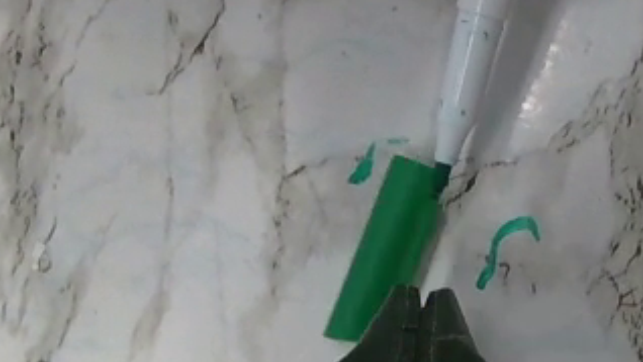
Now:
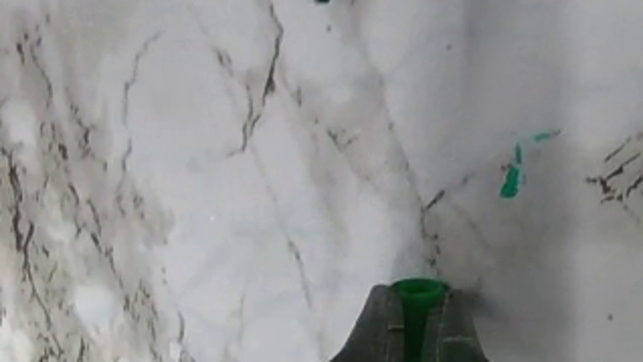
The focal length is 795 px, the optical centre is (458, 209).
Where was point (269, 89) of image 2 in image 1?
[198, 51]
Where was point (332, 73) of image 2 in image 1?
[250, 51]
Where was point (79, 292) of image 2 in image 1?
out of view
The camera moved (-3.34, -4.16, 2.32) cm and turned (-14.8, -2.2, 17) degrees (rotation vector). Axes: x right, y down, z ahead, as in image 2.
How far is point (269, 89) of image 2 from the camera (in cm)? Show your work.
In image 1: (198, 51)
Lens distortion: small
Corrected for the turn = (198, 51) rotated by (14.8, 2.2, -17) degrees = (145, -85)
Parallax in y = -85 - 89 = -174 px
Pixels from centre = -85 - 209 = -294 px
Depth = (focal length * move down - pixels from centre * move ahead) / parallax = (795 * (-4.16) - (-294) * 2.32) / (-174) = (-3307.2 - (-682.08)) / (-174) = -2625.12 / (-174) = 15.1 cm
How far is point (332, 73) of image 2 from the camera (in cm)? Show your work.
In image 1: (250, 51)
Lens distortion: small
Corrected for the turn = (250, 51) rotated by (14.8, 2.2, -17) degrees = (196, -102)
Parallax in y = -102 - 73 = -175 px
Pixels from centre = -102 - 209 = -311 px
Depth = (focal length * move down - pixels from centre * move ahead) / parallax = (795 * (-4.16) - (-311) * 2.32) / (-175) = (-3307.2 - (-721.52)) / (-175) = -2585.68 / (-175) = 14.8 cm
